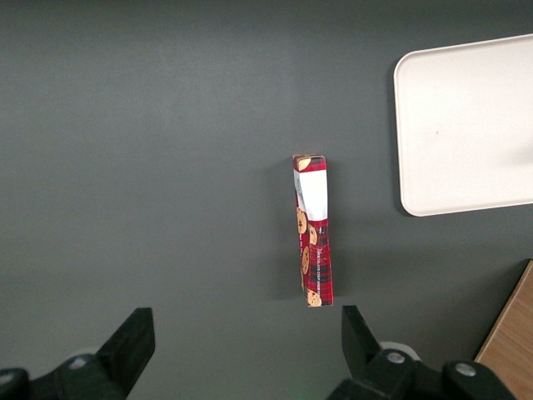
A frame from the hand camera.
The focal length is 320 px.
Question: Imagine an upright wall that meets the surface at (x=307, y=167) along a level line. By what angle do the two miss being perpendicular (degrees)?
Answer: approx. 9°

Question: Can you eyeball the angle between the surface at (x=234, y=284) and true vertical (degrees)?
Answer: approx. 90°

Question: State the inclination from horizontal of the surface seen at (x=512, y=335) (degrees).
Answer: approx. 38°

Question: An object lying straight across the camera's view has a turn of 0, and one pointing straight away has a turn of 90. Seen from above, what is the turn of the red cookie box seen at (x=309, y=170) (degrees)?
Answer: approx. 85°

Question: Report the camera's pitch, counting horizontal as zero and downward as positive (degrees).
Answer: approx. 79°

